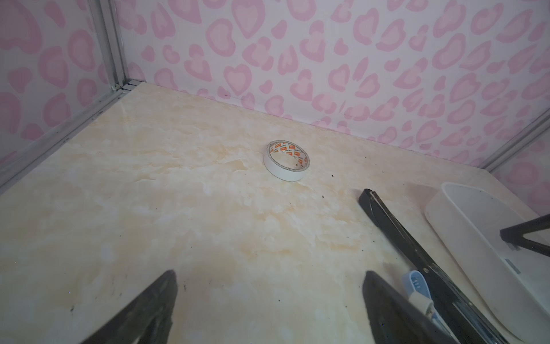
What's the range from the camera to the point at (44, 80)? Report lengths in m. -> 0.335
I need to know: is the point at (198, 307) over 0.1 metres from the camera? Write 1 for yes and 0 for no. -> 1
What's the depth to the point at (53, 53)? Report lengths in m. -> 0.343
What margin of depth does the point at (243, 95) have over the point at (460, 268)? Report lengths in m. -> 0.209
Let me know the depth of the point at (255, 255). Report lengths in m. -> 0.253
